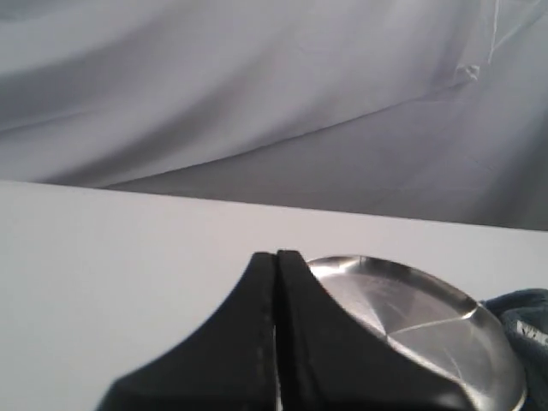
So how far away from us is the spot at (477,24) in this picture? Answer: 101.1 cm
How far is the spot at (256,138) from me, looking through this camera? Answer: 108.9 cm
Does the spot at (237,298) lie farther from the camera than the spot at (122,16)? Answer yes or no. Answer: No
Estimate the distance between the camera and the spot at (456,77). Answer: 107.0 cm
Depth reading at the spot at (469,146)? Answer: 113.6 cm
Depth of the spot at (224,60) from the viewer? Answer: 100.5 cm
